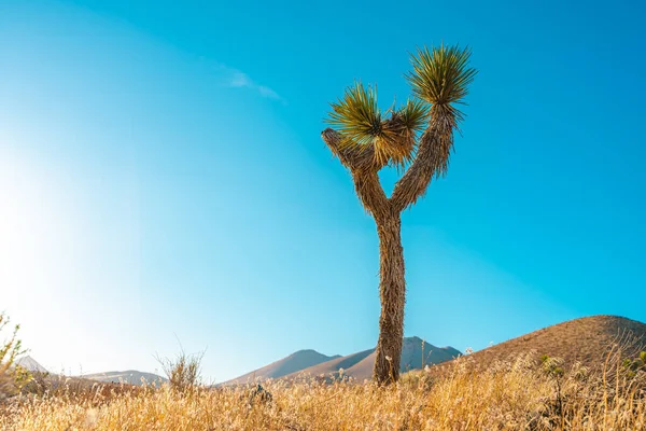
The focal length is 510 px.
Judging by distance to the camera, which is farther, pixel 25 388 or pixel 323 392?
pixel 25 388

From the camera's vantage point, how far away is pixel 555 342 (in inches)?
778

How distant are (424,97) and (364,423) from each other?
1132cm

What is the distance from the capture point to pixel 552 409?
19.7 feet

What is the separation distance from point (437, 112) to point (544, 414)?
9.85 m

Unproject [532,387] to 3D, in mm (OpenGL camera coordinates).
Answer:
(3434, -2816, -8359)

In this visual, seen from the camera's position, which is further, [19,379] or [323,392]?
[19,379]

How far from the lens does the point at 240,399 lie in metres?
7.20

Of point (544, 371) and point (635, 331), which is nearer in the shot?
point (544, 371)

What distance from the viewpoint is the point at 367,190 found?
552 inches

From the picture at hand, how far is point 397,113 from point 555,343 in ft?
37.2

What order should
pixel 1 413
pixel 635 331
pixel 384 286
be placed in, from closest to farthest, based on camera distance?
pixel 1 413, pixel 384 286, pixel 635 331

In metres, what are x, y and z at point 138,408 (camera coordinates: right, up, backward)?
(-2.12, -2.22, -5.86)

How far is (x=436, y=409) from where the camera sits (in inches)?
224

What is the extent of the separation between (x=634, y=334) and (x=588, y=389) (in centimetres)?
1672

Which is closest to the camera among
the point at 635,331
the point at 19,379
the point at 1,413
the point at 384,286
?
the point at 1,413

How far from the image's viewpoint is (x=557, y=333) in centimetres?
2091

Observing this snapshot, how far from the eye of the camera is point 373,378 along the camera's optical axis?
12.7m

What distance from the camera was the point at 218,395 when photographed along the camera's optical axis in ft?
22.4

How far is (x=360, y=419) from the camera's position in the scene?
5.54 meters

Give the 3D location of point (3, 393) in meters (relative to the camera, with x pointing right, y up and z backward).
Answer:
(-6.63, -3.70, -10.59)

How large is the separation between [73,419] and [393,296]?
9.06 meters

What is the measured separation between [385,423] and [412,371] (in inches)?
504
